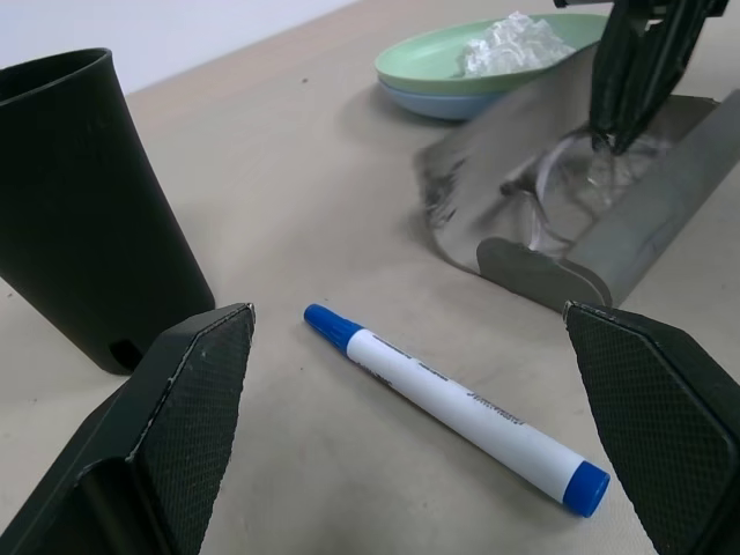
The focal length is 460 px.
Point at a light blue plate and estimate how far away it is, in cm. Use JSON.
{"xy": [445, 104], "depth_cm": 29.5}
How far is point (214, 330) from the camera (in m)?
0.08
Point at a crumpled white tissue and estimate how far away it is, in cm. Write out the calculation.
Location: (510, 41)
Edge pixels: (460, 53), (558, 36)
Apparent span = √((558 - 460)² + (53 - 36)²) = 99 px
Real span ≈ 6.7 cm
Depth = focal length × real span / apparent span = 460 × 6.7 / 99 = 31.1 cm
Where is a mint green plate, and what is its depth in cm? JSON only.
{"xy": [434, 65], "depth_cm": 39.5}
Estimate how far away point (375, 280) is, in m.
0.20
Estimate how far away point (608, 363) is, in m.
0.08
